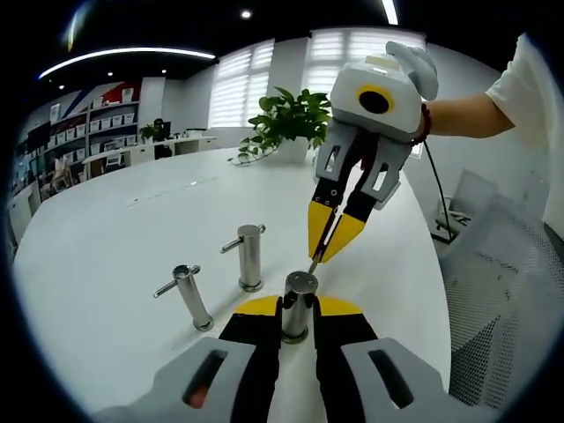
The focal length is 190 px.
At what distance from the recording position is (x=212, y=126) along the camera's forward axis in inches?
142.94

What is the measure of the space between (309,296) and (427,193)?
2422mm

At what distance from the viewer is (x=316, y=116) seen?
0.73m

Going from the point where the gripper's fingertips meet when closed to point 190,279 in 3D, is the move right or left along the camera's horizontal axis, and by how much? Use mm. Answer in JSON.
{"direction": "left", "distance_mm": 70}

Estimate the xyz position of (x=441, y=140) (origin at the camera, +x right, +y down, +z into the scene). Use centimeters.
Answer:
(173.0, -88.0, 157.6)

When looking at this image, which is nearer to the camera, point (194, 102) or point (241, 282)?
point (241, 282)

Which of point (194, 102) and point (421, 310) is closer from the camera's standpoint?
point (421, 310)

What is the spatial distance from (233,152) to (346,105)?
102.6 centimetres

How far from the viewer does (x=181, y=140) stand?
264.0cm

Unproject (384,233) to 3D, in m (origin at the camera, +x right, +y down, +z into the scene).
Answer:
(0.164, 0.035, 0.313)

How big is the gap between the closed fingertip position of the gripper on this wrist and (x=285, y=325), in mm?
26

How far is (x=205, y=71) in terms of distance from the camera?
10.880ft

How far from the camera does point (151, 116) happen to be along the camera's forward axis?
336.1 centimetres

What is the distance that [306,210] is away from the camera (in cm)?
36.9

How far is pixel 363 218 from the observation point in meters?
0.14

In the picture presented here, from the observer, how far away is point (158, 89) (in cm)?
319.2

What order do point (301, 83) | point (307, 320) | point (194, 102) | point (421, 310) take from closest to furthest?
point (307, 320) < point (421, 310) < point (301, 83) < point (194, 102)

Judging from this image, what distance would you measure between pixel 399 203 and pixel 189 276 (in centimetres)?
55.9

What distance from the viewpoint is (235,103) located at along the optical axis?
10.218 feet

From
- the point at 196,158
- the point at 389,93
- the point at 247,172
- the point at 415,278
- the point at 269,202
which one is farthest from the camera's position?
the point at 196,158

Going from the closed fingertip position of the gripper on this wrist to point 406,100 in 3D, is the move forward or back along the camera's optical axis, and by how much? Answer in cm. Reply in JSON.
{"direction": "back", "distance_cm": 2.3}

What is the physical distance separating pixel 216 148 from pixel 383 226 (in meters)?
3.40

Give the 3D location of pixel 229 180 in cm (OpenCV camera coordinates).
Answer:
(-18.7, -10.0, 50.8)

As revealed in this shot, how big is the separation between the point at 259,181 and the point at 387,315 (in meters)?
0.46

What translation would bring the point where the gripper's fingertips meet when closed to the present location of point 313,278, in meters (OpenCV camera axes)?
(0.009, -0.017, 0.001)

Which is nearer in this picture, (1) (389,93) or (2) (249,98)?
(1) (389,93)

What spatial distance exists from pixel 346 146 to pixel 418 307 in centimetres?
19.1
